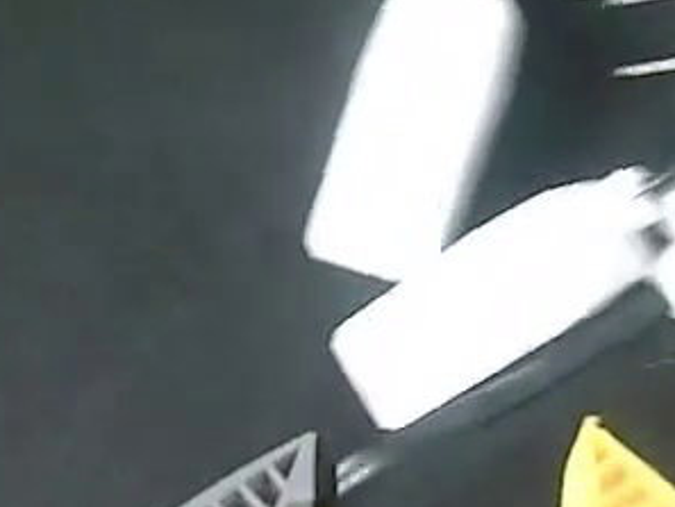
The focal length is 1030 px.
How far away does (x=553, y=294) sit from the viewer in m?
0.158

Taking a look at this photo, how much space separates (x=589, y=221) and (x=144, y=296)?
0.328ft

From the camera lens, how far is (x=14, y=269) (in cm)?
22.7

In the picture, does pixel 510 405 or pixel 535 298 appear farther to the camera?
pixel 510 405

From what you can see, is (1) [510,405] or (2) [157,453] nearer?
(1) [510,405]

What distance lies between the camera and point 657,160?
0.183m

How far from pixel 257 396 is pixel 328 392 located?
0.015 metres

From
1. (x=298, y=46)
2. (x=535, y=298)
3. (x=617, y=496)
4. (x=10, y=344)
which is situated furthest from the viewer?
(x=10, y=344)

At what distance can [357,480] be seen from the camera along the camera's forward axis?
0.202 m

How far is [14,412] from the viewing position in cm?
22.8

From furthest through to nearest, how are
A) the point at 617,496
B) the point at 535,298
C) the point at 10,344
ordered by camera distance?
the point at 10,344 > the point at 535,298 > the point at 617,496

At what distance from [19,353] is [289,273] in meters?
0.065

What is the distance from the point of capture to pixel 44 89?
0.225 meters

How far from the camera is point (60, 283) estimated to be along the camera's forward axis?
0.223 metres

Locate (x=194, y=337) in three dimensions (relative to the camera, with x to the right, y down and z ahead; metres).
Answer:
(-0.029, 0.017, 0.213)

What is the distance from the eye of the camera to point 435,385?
0.167 metres

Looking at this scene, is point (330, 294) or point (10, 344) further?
point (10, 344)

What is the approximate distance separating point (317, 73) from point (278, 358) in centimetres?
5.7

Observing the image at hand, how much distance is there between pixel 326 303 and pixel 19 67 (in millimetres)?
85

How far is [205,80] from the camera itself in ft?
0.696

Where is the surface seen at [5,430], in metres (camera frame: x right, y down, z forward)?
(-0.073, 0.039, 0.229)

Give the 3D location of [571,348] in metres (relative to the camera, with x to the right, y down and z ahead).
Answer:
(0.040, 0.016, 0.175)

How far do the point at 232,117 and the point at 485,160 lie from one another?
53 millimetres
